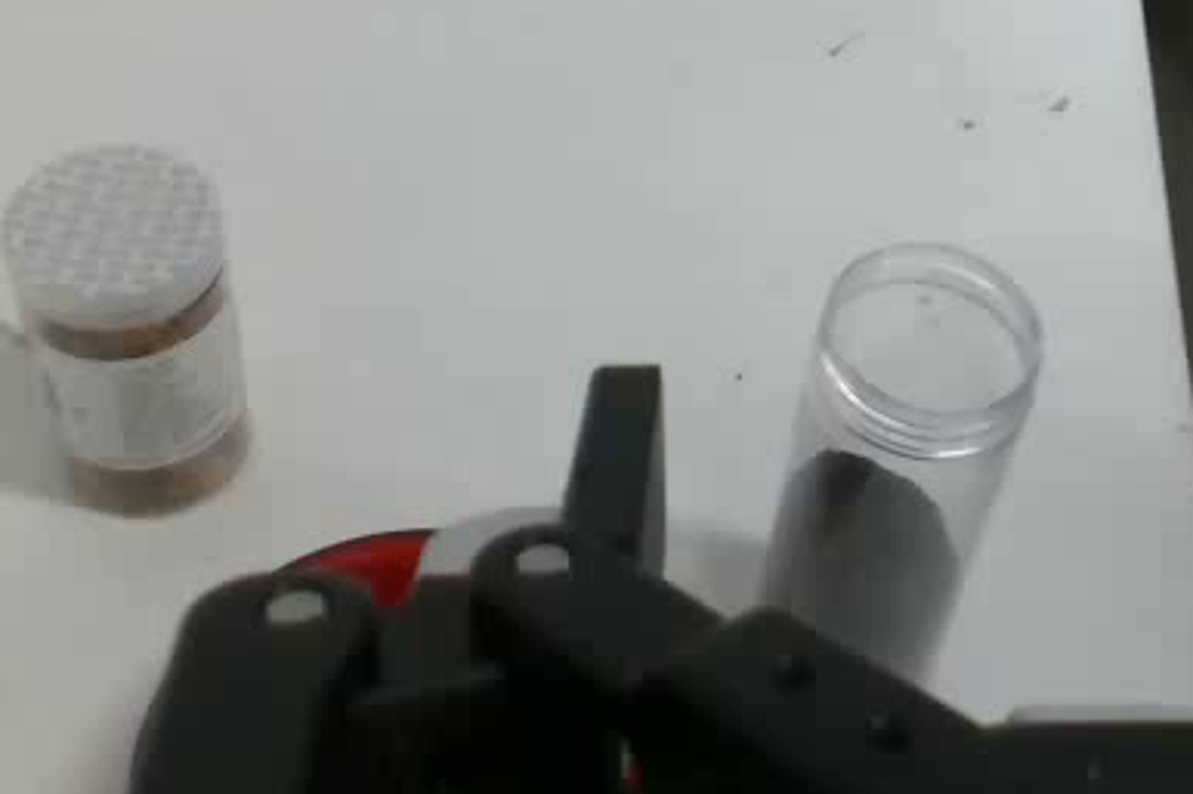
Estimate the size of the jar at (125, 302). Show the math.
Real size ≈ 13.0 cm
Opposite edges: (94, 148), (167, 508)
Size in the image = sqrt((167 - 94)^2 + (508 - 148)^2) = 367 px
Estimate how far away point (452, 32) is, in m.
0.827
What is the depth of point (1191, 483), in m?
0.710
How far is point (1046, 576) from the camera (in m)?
0.677
